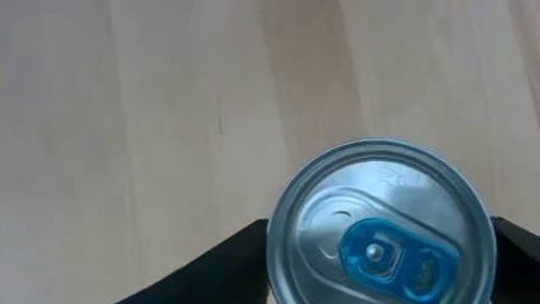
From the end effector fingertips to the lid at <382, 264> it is 0.9 inches.
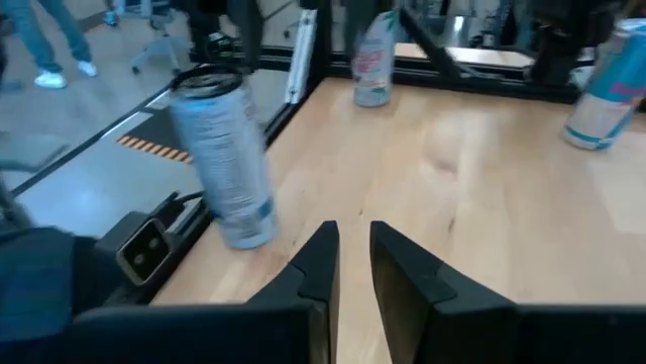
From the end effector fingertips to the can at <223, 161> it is 6.3 inches.
